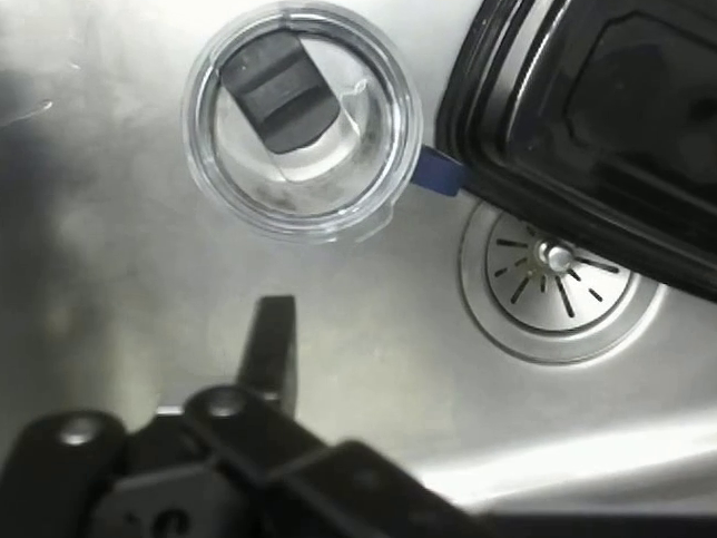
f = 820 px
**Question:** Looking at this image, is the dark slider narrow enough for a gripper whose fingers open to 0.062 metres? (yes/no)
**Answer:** Yes

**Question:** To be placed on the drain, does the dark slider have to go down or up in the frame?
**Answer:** down

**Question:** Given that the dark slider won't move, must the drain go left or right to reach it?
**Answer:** left

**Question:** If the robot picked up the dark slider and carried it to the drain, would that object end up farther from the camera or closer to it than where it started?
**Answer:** farther

